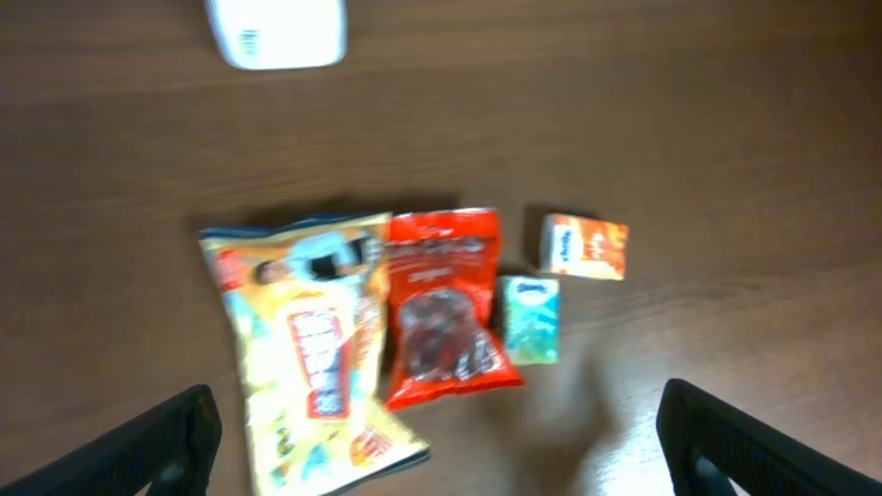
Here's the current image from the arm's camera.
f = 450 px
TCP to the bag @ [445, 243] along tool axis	0.258 meters.
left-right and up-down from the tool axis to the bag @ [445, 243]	Right: 0.003 meters, then down: 0.083 meters.
